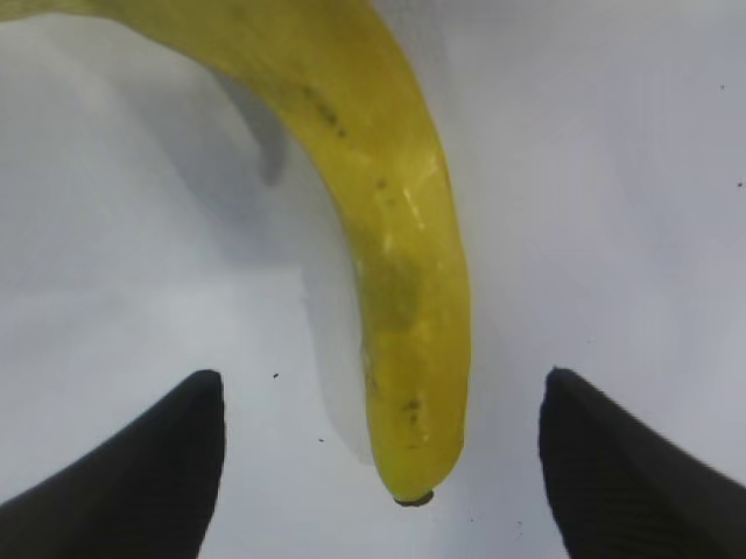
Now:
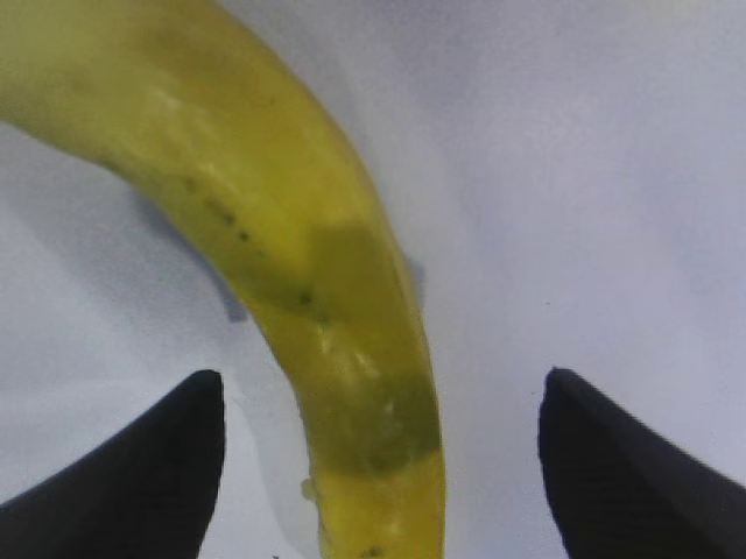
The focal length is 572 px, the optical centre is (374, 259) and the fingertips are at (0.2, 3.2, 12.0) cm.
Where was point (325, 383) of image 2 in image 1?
[384, 252]
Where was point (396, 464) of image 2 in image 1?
[435, 324]
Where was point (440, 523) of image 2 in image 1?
[465, 386]
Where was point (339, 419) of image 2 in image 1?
[394, 287]
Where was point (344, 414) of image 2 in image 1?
[398, 281]
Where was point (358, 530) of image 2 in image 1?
[402, 383]
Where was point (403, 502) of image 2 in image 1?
[439, 358]
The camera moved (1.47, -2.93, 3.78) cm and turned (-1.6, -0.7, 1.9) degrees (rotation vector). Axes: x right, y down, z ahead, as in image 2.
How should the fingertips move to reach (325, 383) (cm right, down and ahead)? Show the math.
Match in image 1: (384, 252)
Lens distortion: small
Without the rotation = (384, 252) rotated by (1.6, 0.7, -1.9) degrees = (390, 236)
Parallax in y = 236 - 383 = -147 px
Pixels from centre = 236 - 259 = -23 px
Depth = (focal length * move down - pixels from centre * move ahead) / parallax = (572 * (-2.93) - (-23) * 3.78) / (-147) = (-1675.96 - (-86.94)) / (-147) = -1589.02 / (-147) = 10.8 cm
Right of the camera = (x - centre x) * depth / focal length = (325 - 374) * 10.8 / 572 = -0.9 cm
Down from the camera = (y - centre y) * depth / focal length = (383 - 259) * 10.8 / 572 = 2.3 cm
From the fingertips = (right, down, depth) - fingertips = (-0.9, 2.3, 10.8) - (0.2, 3.2, 12.0) = (-1.1, -0.9, -1.2) cm
Would closing now pinch that exact spot? maybe
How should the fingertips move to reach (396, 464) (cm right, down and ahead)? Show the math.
Match in image 1: (435, 324)
Lens distortion: small
Without the rotation = (435, 324) rotated by (1.6, 0.7, -1.9) degrees = (444, 306)
Parallax in y = 306 - 464 = -158 px
Pixels from centre = 306 - 259 = 47 px
Depth = (focal length * move down - pixels from centre * move ahead) / parallax = (572 * (-2.93) - 47 * 3.78) / (-158) = (-1675.96 - 177.66) / (-158) = -1853.62 / (-158) = 11.7 cm
Right of the camera = (x - centre x) * depth / focal length = (396 - 374) * 11.7 / 572 = 0.4 cm
Down from the camera = (y - centre y) * depth / focal length = (464 - 259) * 11.7 / 572 = 4.2 cm
From the fingertips = (right, down, depth) - fingertips = (0.4, 4.2, 11.7) - (0.2, 3.2, 12.0) = (0.2, 1.0, -0.3) cm
Would closing now pinch that exact spot? yes
